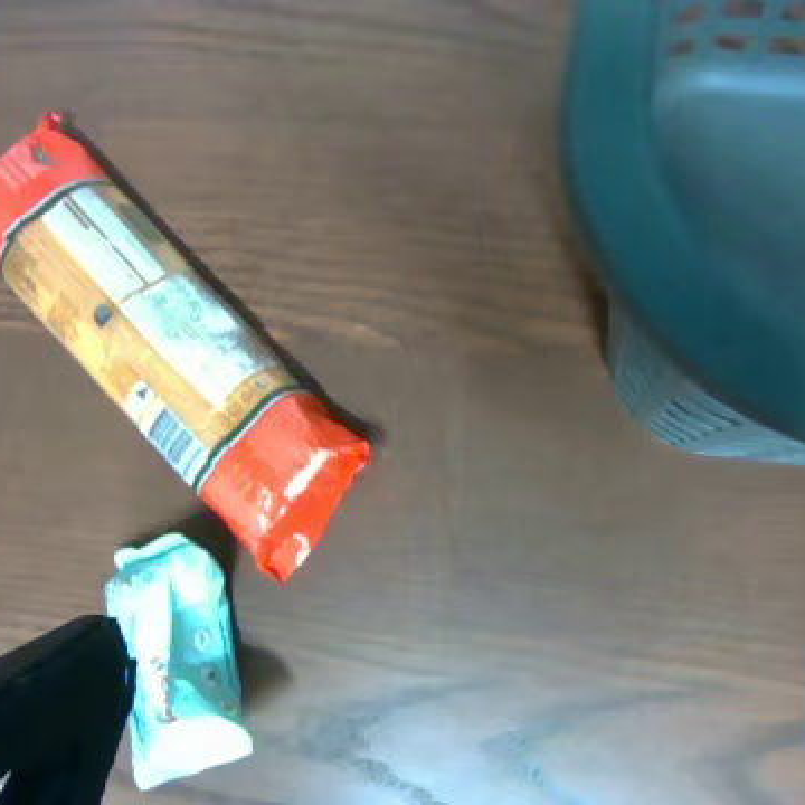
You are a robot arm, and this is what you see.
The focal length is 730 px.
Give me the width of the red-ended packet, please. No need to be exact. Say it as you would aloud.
eight centimetres
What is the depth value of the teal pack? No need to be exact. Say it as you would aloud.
thirty-six centimetres
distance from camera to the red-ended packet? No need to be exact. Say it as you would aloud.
thirty-eight centimetres
